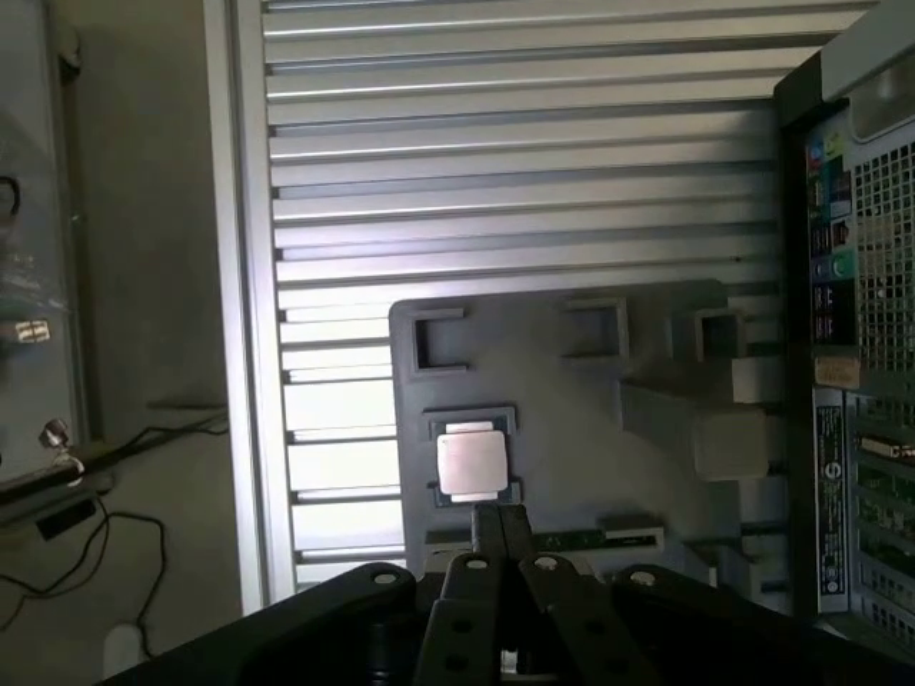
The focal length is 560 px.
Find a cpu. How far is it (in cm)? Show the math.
Location: (472, 462)
Edge pixels: (438, 469), (508, 464)
Span in pixels = √((508 − 438)² + (469 − 464)²) = 70 px
Real span ≈ 4.2 cm
Distance from the camera = focal length × real span ÷ span in pixels = 560 × 4.2 ÷ 70 = 33.6 cm
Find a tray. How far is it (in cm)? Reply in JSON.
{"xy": [572, 386], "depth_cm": 35.5}
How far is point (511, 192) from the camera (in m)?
0.36
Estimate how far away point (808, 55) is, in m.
0.35
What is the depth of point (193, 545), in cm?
120.7
